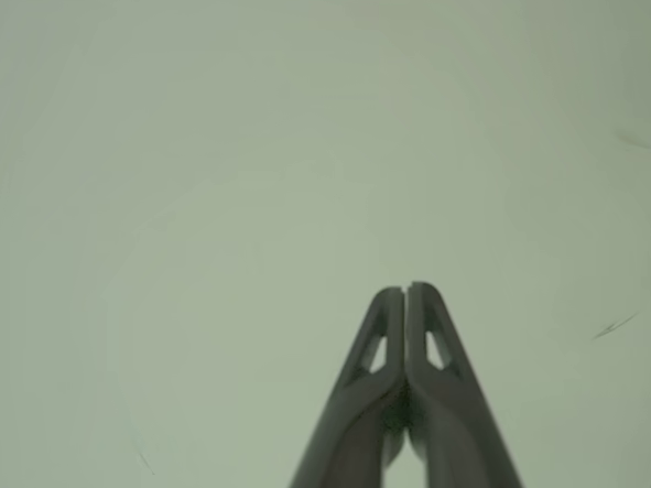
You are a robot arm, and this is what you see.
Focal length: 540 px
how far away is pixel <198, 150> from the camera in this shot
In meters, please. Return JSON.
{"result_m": 0.533}
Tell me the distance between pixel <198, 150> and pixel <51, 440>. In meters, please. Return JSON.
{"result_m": 0.447}
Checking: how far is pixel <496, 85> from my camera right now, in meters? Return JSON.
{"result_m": 0.508}
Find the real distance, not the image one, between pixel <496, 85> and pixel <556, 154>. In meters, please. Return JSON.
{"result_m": 0.101}
